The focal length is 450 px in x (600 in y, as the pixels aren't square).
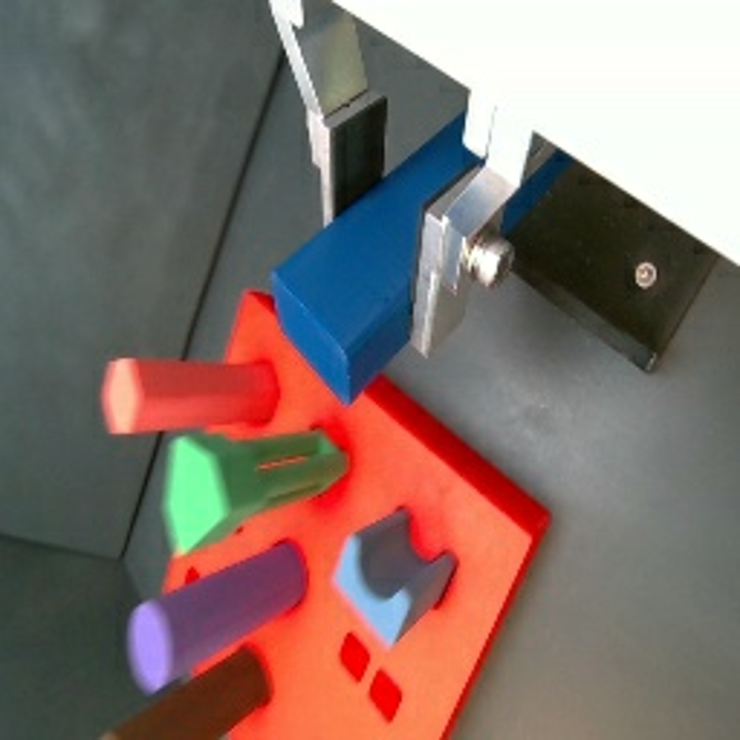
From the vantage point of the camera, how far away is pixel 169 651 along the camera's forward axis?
0.218m

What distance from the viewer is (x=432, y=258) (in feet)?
0.390

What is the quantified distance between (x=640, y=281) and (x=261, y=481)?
204mm

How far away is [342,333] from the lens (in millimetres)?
131

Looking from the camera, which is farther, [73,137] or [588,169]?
[73,137]

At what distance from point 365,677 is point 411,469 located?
0.340 ft

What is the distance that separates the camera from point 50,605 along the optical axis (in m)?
0.453

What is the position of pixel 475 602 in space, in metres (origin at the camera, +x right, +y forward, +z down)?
(0.061, 0.239, 0.091)

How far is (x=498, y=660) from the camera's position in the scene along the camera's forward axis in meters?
0.280

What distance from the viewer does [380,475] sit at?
0.889ft

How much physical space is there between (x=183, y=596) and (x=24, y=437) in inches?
12.66

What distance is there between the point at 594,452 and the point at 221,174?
336 mm

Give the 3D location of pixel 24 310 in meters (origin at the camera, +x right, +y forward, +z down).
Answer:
(-0.305, 0.406, -0.043)

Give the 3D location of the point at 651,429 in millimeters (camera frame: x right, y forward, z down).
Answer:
(154, 237, 22)

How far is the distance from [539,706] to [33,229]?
1.549 ft

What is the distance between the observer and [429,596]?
0.225 meters

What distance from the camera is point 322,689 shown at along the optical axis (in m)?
0.293

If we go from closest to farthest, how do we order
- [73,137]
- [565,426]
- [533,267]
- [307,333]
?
[307,333] → [533,267] → [565,426] → [73,137]

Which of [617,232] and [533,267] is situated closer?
[533,267]

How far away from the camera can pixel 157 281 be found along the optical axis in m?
0.418

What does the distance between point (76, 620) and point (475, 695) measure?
39.8cm

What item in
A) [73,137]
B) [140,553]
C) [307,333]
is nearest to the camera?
[307,333]

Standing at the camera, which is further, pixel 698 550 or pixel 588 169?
pixel 588 169
